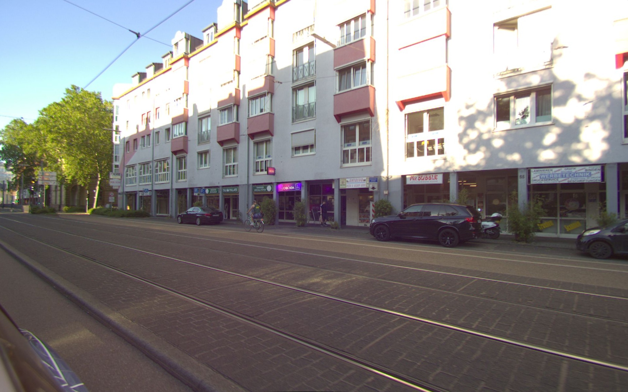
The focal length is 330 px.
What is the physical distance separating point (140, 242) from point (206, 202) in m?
15.0

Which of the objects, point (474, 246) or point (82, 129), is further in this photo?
point (82, 129)

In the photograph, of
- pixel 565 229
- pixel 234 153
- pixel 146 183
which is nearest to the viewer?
pixel 565 229

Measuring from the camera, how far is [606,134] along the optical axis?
12.0m

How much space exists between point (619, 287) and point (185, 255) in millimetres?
11819

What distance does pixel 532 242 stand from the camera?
13.1 metres

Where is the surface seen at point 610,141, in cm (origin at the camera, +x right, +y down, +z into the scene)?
(1099, -188, 1192)

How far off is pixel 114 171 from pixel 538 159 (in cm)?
4804

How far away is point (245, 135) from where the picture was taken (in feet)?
86.2

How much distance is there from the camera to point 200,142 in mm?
30798

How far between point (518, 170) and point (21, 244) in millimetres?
21781

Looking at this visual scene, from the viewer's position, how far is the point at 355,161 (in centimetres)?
1993

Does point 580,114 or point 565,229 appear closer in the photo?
point 580,114

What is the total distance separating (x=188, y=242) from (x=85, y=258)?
21.8 ft

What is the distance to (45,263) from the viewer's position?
926cm

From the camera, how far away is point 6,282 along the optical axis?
722 cm

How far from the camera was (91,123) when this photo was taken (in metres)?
47.3

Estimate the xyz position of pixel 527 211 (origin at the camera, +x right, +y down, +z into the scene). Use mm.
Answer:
(8996, 656, 13463)

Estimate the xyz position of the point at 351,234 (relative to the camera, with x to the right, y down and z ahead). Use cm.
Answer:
(282, 257, 2172)

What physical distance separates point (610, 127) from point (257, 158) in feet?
67.3

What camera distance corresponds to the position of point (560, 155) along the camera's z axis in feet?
42.2

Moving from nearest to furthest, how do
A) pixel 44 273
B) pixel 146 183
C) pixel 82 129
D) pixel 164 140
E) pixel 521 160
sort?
pixel 44 273 < pixel 521 160 < pixel 164 140 < pixel 146 183 < pixel 82 129

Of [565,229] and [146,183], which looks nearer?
[565,229]
